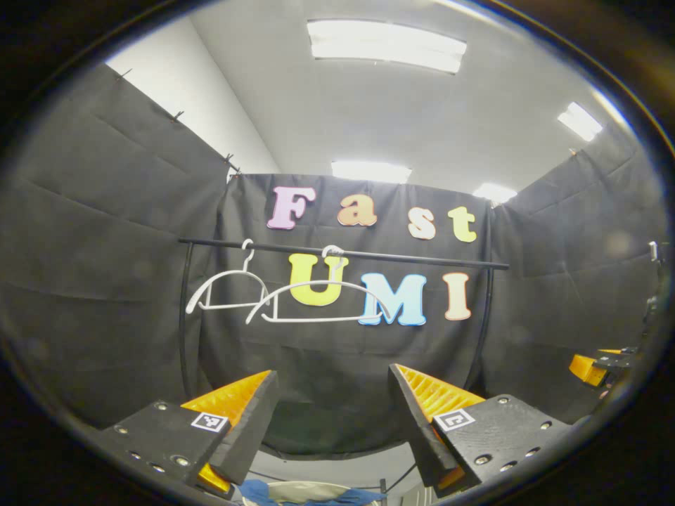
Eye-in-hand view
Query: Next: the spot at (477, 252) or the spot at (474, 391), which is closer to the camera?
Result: the spot at (474, 391)
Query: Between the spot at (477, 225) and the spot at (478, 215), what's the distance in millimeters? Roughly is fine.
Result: around 68 millimetres
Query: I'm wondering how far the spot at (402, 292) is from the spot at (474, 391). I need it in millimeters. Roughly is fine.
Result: around 665 millimetres
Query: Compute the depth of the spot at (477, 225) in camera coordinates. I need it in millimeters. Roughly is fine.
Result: around 1030 millimetres
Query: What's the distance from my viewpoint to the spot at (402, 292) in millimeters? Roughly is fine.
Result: around 960 millimetres
